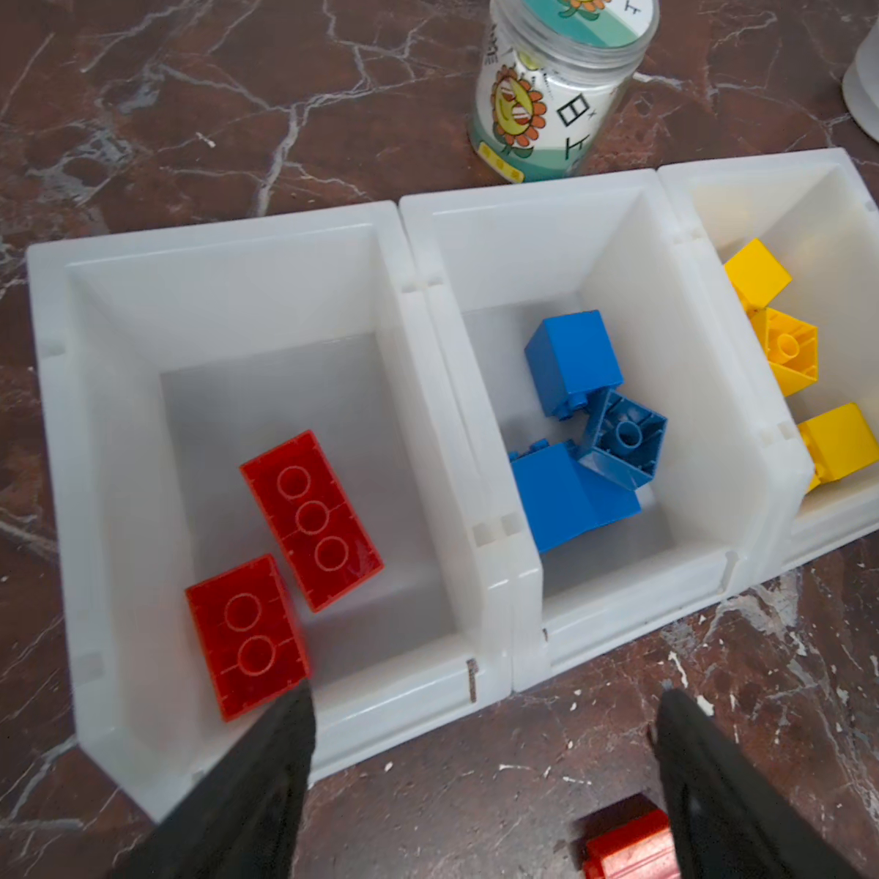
<question>Is it wrong to say that the labelled jar sits left of the yellow brick @ (787,337) from the camera's point of view?
A. no
B. yes</question>
<answer>A</answer>
<question>Which way does the yellow brick @ (787,337) travel if it's shoved outward, away from the photo's middle, left or right?
A. left
B. right</question>
<answer>B</answer>
<question>If a loop walks image rows from top to bottom, which of the yellow lego @ (840,441) or the labelled jar does it hit last?
A. the yellow lego
B. the labelled jar</question>
<answer>A</answer>
<question>Interpolating halfway from the blue lego @ (571,358) toward the yellow lego @ (840,441), is the new point to the left or right of where you started?
A. left
B. right</question>
<answer>B</answer>
<question>To approach the yellow lego @ (840,441) from its side facing away from the gripper, should you come in from the right or left, in the camera's view?
A. right
B. left</question>
<answer>A</answer>
